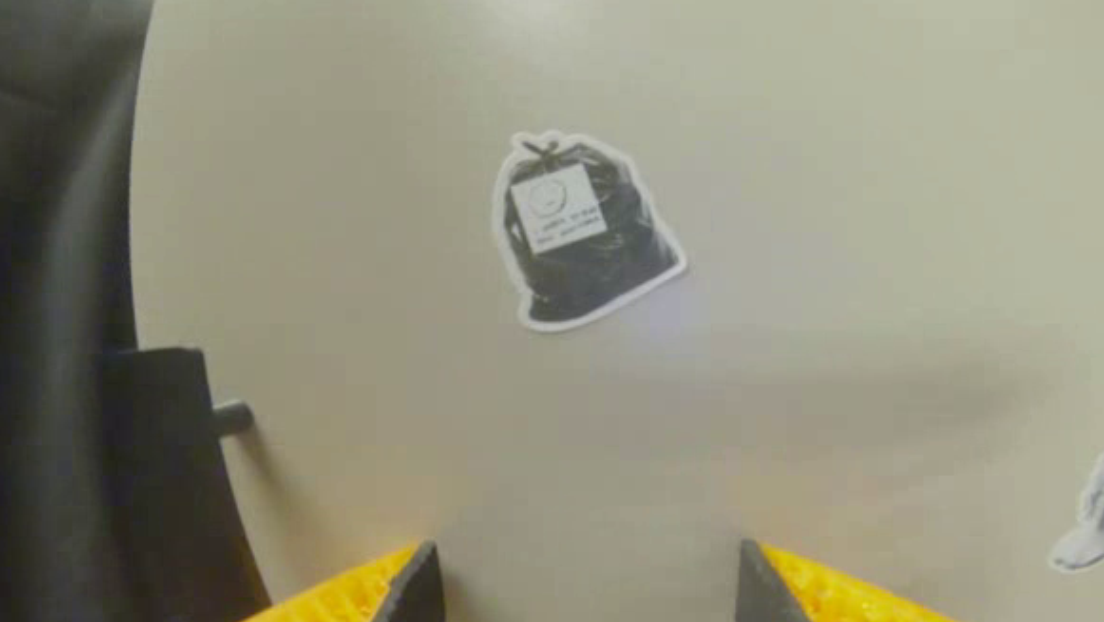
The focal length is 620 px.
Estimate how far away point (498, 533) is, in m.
0.139
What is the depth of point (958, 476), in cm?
13.3
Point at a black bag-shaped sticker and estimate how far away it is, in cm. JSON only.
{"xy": [593, 252], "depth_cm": 14.3}
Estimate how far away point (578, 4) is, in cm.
14.9
